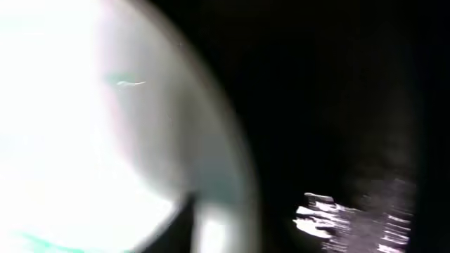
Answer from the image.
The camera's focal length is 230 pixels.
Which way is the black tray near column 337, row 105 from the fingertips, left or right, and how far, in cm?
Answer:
It comes to 4.2 centimetres right.
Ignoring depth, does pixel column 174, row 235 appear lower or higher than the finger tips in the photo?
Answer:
In the photo, pixel column 174, row 235 appears lower than the finger tips.
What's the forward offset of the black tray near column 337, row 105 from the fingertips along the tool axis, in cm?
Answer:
Around 0.7 centimetres to go.
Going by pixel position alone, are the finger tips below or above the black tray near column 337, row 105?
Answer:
In the image, the finger tips are below the black tray near column 337, row 105.
